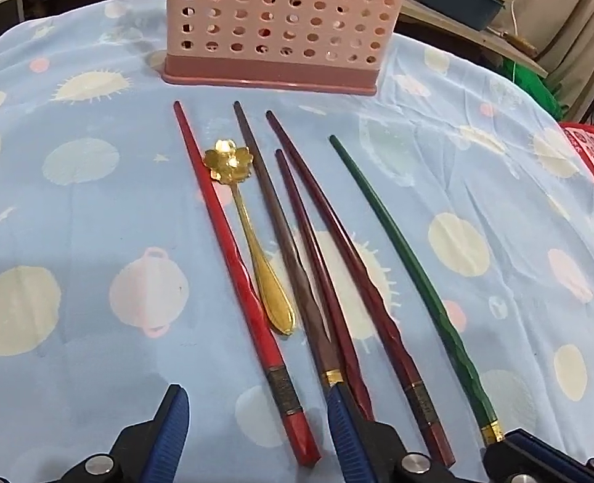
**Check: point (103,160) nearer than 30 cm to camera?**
Yep.

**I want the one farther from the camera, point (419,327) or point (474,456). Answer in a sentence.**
My answer is point (419,327).

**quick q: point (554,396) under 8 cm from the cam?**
Nope.

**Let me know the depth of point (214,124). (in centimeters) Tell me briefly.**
Somewhere near 24.2 cm.

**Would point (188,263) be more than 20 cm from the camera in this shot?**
Nope.

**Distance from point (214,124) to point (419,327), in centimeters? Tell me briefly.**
roughly 17.8 cm

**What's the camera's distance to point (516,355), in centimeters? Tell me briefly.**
Somewhere near 17.4 cm.

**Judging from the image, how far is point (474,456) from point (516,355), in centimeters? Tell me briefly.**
roughly 6.6 cm

